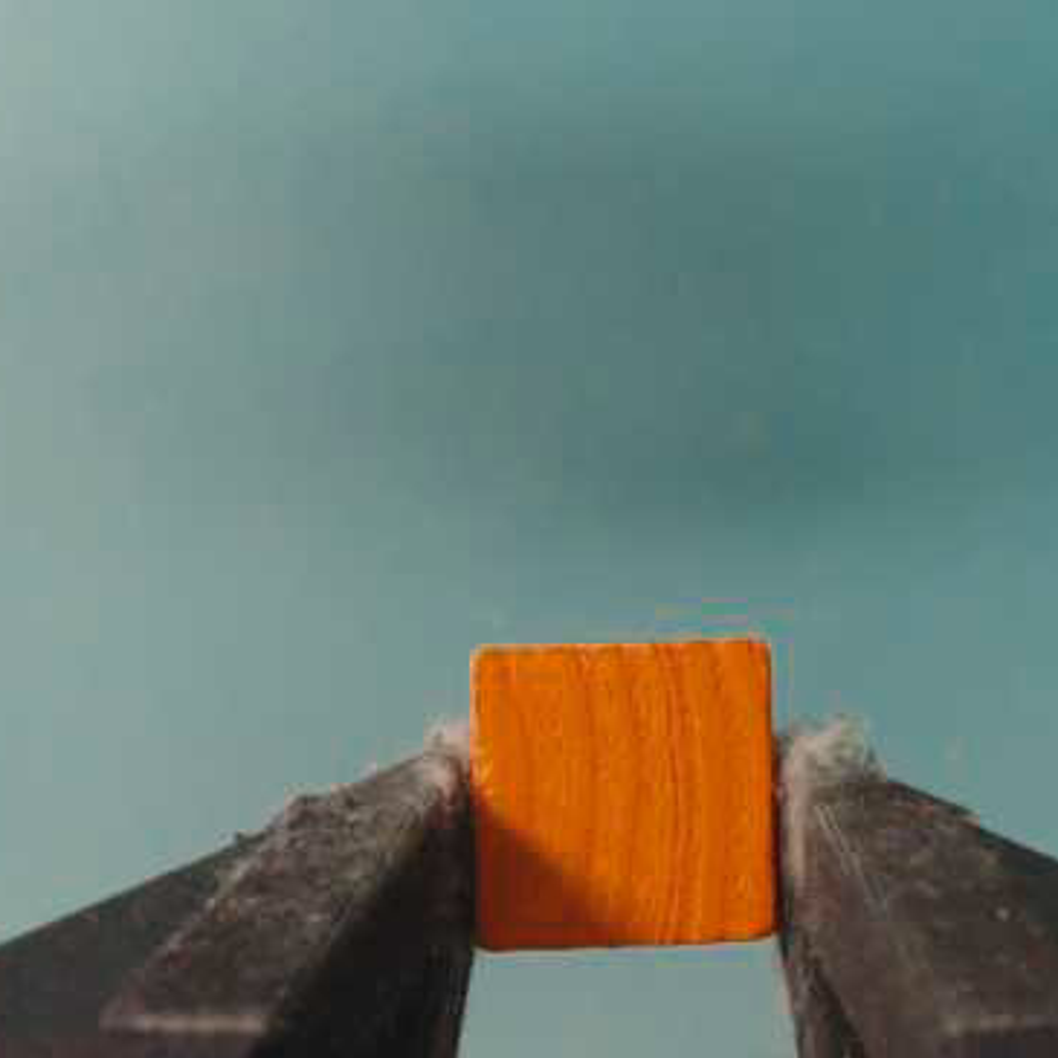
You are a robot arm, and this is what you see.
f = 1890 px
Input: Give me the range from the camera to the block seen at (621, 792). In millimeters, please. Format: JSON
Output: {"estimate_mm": 149}
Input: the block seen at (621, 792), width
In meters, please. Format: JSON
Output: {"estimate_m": 0.024}
